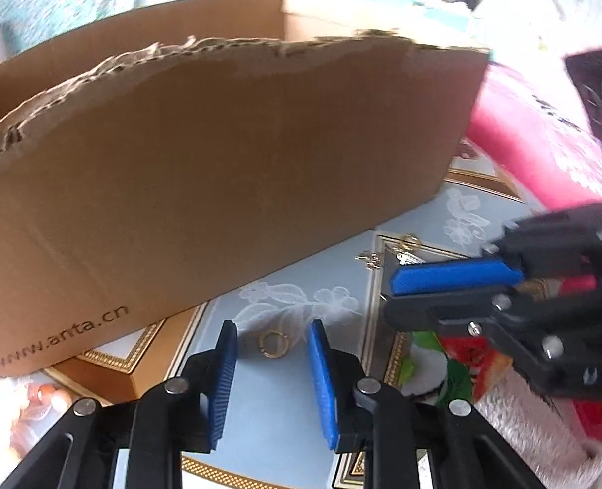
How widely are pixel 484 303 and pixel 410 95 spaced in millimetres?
84

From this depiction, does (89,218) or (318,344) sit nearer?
(89,218)

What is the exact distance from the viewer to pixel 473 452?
51 millimetres

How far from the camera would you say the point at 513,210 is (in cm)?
20.6

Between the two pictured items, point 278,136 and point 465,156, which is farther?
point 465,156

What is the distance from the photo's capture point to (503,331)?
3.16 inches

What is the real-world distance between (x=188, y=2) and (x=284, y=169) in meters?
0.226

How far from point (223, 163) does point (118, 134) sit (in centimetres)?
3.3

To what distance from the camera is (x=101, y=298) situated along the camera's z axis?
94 mm

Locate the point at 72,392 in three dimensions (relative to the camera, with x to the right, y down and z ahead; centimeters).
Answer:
(-10.1, 6.6, 9.5)

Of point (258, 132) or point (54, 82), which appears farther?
point (54, 82)

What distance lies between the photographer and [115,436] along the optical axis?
56 millimetres

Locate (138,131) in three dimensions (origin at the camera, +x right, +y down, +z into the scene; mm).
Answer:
(-38, -28, 62)

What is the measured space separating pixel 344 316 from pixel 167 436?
0.099 meters

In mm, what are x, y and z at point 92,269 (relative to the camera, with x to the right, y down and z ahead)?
(-68, 8, 82)

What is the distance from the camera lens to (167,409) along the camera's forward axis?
0.204ft

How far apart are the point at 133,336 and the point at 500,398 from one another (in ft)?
0.610

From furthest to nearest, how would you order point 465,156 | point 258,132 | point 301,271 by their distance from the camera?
1. point 465,156
2. point 301,271
3. point 258,132

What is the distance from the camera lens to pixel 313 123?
9.3cm

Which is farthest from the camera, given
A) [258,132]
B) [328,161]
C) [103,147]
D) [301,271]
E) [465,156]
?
[465,156]

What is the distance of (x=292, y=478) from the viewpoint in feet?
0.295

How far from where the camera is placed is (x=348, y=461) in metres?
0.096
